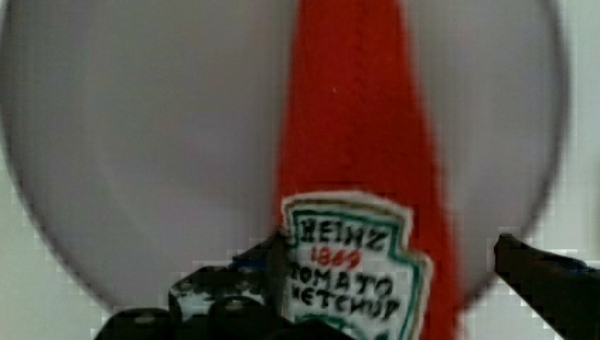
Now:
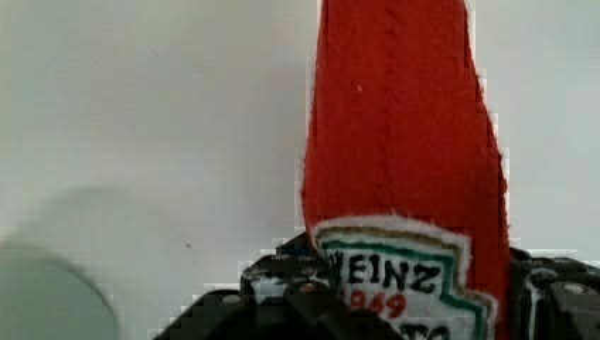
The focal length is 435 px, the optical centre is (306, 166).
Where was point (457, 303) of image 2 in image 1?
moved
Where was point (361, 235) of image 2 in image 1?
moved
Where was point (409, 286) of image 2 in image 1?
moved
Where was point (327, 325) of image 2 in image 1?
on the gripper
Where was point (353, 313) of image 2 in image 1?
on the gripper
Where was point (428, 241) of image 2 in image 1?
moved
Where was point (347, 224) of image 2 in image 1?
moved
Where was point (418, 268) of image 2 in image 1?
moved
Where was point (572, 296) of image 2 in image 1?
on the gripper
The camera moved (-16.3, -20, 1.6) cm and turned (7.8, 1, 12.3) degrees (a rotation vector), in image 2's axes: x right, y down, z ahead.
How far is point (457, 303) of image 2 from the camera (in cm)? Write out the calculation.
In image 1: it moved, so can't triangulate
Depth ~ 12.1 cm
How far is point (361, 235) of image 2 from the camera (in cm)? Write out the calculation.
In image 1: it moved, so can't triangulate
Depth ~ 12.3 cm
